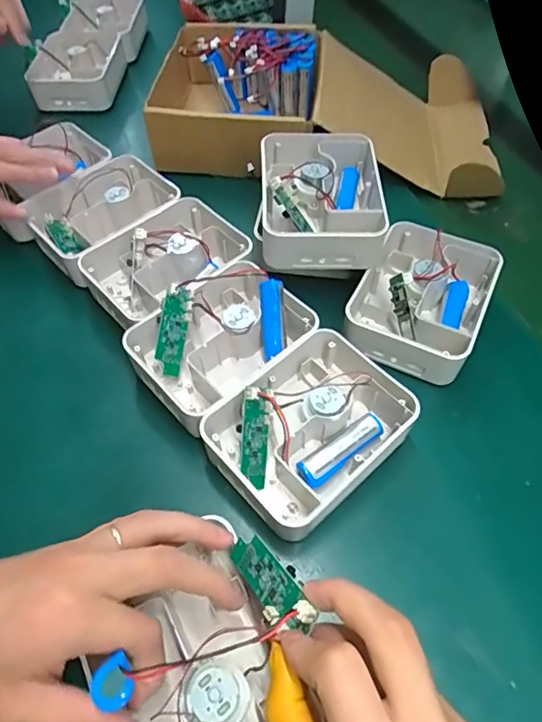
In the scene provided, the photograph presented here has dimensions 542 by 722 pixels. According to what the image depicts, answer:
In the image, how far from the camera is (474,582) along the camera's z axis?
12.38 inches

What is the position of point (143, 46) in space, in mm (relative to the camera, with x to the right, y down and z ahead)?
(-185, -455, 719)

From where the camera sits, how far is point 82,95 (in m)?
0.600

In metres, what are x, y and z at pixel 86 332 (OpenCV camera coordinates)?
(-0.158, -0.025, 0.426)

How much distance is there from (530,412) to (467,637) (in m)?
0.173

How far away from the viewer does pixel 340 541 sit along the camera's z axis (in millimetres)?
332

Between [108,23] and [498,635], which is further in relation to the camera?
[108,23]

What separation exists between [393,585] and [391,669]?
0.430 ft

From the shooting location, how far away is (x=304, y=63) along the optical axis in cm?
56.3

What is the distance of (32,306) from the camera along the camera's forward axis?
446mm

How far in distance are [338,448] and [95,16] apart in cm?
72.5

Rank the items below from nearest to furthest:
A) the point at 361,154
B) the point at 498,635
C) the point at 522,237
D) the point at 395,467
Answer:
the point at 498,635 → the point at 395,467 → the point at 361,154 → the point at 522,237

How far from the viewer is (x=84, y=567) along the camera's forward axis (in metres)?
0.242

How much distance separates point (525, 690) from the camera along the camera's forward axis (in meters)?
0.281

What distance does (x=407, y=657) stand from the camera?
19.3cm

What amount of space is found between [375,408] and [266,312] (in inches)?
4.32

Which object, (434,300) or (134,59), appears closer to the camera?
(434,300)

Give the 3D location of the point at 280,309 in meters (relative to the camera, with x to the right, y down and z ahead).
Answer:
(0.007, -0.039, 0.380)

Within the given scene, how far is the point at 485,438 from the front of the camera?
0.370 meters

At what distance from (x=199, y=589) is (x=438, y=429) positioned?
0.693 ft

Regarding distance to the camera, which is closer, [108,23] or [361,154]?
[361,154]

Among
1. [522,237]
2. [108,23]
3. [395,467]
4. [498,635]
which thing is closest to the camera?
[498,635]

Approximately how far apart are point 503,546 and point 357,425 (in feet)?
0.399
